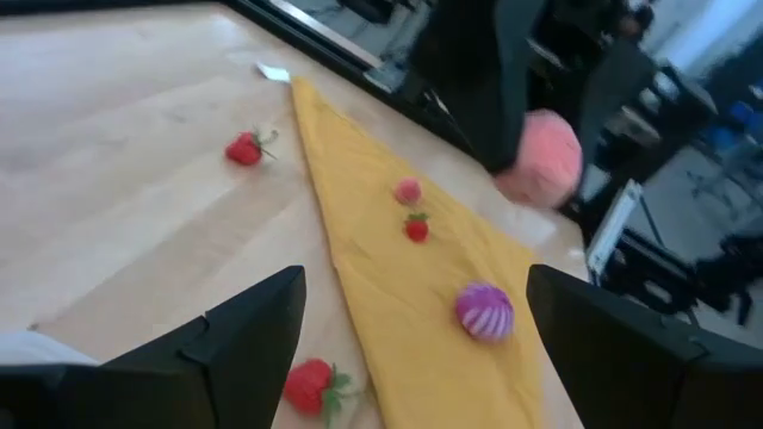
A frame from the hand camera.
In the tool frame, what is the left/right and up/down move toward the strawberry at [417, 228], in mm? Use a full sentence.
In gripper coordinates, pointing the fingers straight at the strawberry at [417, 228] calls for a shift of 25 millimetres to the right and 98 millimetres down.
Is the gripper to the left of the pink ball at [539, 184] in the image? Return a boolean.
true
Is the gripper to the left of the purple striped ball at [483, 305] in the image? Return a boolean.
true
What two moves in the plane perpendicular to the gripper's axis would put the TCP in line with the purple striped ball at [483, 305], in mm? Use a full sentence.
The sideways and vertical offset from the gripper's axis to the purple striped ball at [483, 305] is 77 millimetres to the right and 135 millimetres down.
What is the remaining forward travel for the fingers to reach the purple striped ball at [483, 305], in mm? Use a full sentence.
Only counting the approach direction, the purple striped ball at [483, 305] is forward of the fingertip plane by 199 millimetres.
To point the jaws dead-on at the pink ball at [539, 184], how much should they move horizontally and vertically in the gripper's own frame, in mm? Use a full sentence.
Aligning the claw with the pink ball at [539, 184] in gripper coordinates takes 39 millimetres to the right and 24 millimetres up.
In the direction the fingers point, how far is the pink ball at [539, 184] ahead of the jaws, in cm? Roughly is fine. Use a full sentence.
The approach-axis offset between the TCP and the pink ball at [539, 184] is 2 centimetres.
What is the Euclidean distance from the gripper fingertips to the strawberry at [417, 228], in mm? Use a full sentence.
Distance from the claw tips to the strawberry at [417, 228] is estimated at 309 millimetres.
